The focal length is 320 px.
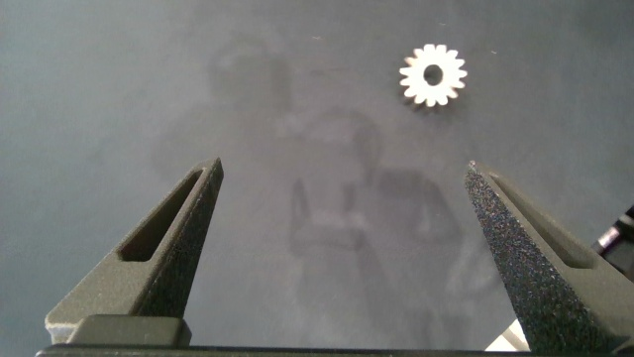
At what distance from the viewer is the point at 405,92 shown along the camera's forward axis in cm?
22.1

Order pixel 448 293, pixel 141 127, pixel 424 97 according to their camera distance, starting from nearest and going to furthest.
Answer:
1. pixel 424 97
2. pixel 448 293
3. pixel 141 127

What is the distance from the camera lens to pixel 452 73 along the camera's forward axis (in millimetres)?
214

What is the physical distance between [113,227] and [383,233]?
0.748 feet

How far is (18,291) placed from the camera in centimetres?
28.8

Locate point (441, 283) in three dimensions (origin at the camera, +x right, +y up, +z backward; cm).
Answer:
(9.5, -8.0, -24.3)

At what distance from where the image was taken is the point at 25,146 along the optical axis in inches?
11.13

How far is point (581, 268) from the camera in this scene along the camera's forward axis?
0.080 m

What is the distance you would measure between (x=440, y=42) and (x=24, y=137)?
360 mm

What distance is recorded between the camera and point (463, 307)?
0.792 ft

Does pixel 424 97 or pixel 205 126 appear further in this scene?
pixel 205 126

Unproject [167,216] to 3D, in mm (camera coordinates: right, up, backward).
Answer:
(-44, -11, -94)

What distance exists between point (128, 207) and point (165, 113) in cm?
8.7

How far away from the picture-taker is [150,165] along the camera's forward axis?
0.881 feet

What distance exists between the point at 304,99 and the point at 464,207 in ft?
0.481

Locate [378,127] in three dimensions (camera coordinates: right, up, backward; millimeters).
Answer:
(47, 39, -246)

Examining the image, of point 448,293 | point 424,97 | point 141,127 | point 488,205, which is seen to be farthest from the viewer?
point 141,127

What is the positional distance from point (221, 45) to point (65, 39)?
140 millimetres

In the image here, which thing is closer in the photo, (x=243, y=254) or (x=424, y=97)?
(x=424, y=97)

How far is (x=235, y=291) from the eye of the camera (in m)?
0.264

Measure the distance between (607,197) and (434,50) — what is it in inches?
6.42

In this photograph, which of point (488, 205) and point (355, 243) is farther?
point (355, 243)

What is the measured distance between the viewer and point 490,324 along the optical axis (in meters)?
0.239
